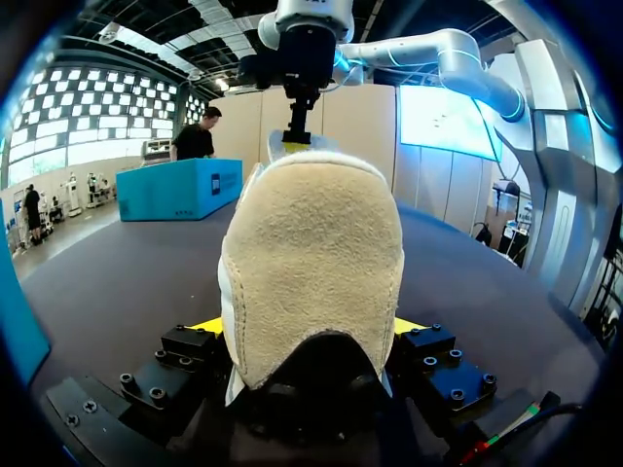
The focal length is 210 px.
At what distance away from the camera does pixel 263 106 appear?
2.11 metres

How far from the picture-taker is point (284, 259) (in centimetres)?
6.9

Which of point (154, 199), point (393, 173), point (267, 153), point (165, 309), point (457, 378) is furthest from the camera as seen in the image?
point (267, 153)

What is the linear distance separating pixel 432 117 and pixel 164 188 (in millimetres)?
2098

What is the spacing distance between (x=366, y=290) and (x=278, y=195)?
4.5 cm

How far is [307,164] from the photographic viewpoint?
0.225 ft

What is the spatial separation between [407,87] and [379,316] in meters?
2.28

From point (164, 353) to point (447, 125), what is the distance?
216.5 cm

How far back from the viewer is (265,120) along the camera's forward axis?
216.7 centimetres

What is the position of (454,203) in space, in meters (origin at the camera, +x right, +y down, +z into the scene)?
(1.826, -0.438, 2.114)

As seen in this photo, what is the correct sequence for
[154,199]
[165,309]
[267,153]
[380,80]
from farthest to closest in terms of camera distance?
[380,80]
[267,153]
[154,199]
[165,309]

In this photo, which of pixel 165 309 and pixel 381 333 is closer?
pixel 381 333

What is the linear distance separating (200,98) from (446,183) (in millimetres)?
7054

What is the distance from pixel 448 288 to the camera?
0.20m

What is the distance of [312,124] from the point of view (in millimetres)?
2056

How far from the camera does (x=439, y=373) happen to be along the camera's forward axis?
53mm

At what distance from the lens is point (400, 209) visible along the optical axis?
612 millimetres

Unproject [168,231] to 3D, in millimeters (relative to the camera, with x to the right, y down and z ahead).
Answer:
(-287, -15, 349)

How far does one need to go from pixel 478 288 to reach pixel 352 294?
9.37 inches

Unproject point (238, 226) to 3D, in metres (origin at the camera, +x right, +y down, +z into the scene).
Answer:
(-0.026, -0.005, 0.073)

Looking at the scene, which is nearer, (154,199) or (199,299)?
(199,299)

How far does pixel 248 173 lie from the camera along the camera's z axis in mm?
2452
